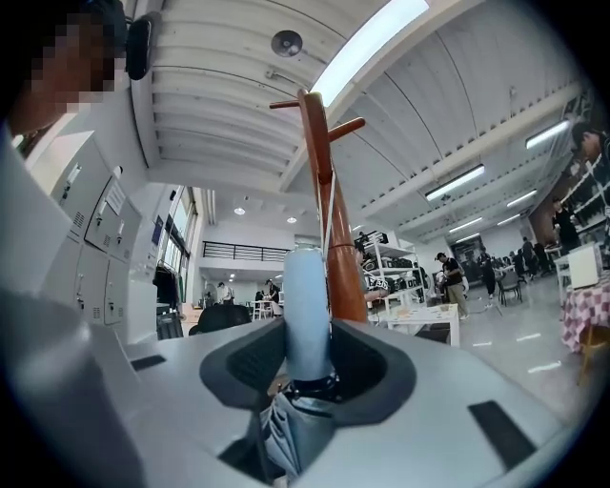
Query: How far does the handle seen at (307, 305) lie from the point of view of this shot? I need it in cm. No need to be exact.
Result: 9
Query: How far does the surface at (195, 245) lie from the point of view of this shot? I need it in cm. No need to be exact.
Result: 535
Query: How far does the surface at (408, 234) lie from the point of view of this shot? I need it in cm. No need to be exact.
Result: 433
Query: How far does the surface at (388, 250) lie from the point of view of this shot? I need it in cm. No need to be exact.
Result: 248
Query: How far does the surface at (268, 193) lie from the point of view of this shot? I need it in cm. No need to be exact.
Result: 211
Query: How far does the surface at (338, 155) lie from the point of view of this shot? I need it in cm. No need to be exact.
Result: 182
